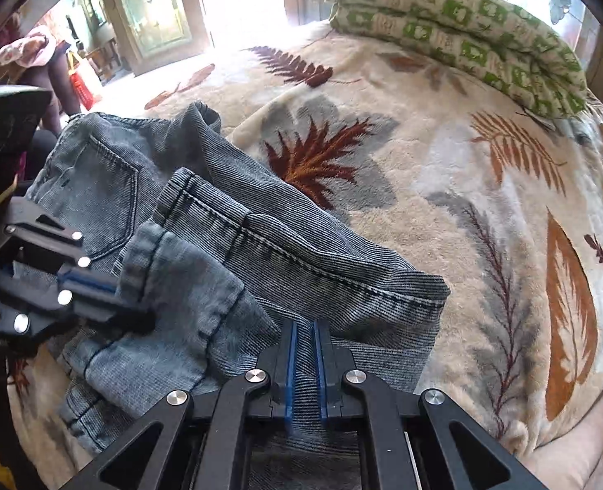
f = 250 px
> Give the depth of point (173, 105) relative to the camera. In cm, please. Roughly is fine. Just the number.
25
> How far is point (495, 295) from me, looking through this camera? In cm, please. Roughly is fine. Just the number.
13
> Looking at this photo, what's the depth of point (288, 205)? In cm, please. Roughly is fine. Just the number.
14
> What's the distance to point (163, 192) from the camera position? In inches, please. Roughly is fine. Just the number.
6
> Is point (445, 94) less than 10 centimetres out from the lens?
No
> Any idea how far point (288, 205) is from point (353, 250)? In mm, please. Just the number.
45
